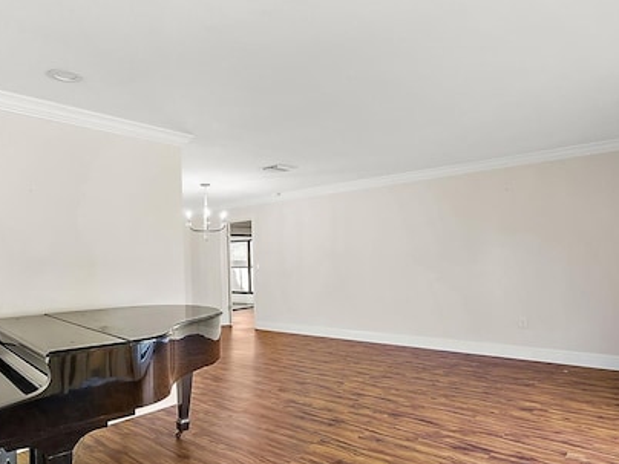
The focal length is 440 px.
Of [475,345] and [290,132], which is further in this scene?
[475,345]

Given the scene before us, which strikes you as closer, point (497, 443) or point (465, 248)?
point (497, 443)

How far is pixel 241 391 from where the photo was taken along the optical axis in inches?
168

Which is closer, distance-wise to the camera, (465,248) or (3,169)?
(3,169)

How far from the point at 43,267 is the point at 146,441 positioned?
1472mm

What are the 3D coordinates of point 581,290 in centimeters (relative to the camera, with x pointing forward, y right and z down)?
(501, 303, 66)

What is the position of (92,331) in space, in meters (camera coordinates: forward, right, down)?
(2.28, -1.15, 0.53)

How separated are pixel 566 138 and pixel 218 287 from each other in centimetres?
605

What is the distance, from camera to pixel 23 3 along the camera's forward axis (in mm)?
1907

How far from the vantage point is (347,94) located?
3096 mm

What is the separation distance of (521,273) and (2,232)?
528 centimetres

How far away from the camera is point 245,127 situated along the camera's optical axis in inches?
149

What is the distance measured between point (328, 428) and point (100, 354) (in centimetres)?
204

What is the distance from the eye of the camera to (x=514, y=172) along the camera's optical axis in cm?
554

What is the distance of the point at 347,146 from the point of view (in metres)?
4.55

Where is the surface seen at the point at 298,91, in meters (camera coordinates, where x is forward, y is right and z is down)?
(3.00, -0.08, -0.94)

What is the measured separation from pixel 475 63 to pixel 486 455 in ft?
8.10

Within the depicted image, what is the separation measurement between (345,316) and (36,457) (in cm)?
502

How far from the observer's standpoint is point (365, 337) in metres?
6.69

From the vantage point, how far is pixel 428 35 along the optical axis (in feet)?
7.64

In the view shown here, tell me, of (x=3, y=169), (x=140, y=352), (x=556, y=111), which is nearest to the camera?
(x=140, y=352)

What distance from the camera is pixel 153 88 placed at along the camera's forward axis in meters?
2.86

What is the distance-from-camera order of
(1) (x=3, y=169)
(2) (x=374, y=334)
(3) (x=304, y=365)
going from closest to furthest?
(1) (x=3, y=169) → (3) (x=304, y=365) → (2) (x=374, y=334)
